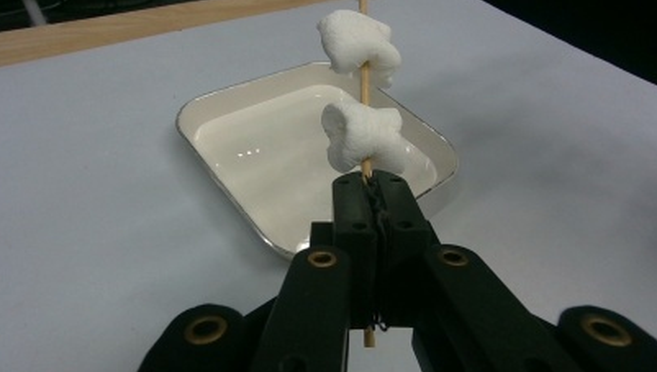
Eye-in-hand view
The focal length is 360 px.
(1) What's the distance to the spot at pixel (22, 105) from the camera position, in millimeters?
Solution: 247 millimeters
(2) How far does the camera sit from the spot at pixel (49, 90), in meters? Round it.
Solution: 0.26 meters
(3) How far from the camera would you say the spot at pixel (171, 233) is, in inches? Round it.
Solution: 8 inches
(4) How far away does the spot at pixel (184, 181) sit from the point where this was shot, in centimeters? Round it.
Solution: 22 centimeters
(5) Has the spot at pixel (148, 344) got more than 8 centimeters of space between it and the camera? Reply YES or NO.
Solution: YES
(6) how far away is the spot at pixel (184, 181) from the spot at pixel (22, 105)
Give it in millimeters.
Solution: 135 millimeters
